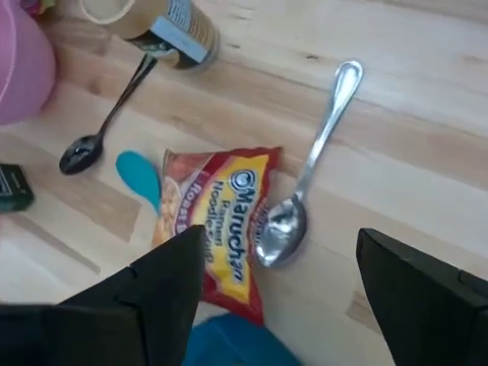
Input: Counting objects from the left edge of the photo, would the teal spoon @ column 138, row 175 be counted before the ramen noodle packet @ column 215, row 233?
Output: yes
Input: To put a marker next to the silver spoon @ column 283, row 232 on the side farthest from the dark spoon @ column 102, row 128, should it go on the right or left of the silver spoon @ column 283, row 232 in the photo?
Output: right
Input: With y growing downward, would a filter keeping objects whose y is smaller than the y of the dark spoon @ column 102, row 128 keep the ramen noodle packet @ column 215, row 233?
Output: no
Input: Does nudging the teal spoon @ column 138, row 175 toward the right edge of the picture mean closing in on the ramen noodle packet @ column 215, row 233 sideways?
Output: yes
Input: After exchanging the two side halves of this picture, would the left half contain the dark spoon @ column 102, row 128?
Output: no
